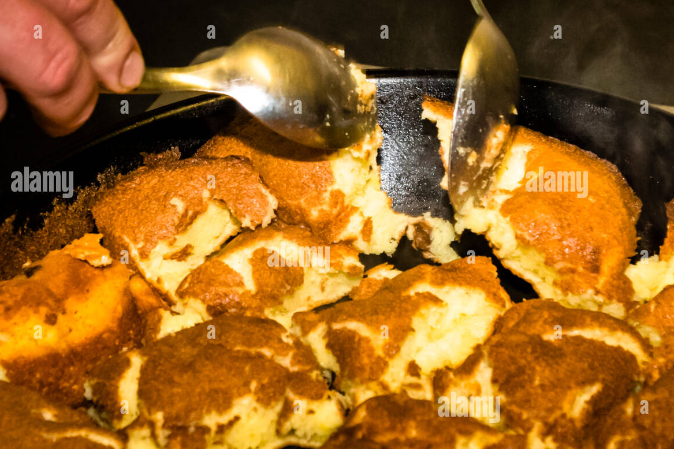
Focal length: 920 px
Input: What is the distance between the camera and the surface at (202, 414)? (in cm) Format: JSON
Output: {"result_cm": 28.1}
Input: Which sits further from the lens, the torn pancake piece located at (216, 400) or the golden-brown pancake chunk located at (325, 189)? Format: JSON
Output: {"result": "golden-brown pancake chunk"}
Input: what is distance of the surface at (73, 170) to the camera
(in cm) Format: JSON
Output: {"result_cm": 33.6}
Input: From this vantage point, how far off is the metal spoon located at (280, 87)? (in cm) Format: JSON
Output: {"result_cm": 32.2}
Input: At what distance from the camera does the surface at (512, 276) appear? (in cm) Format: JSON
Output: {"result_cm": 34.2}
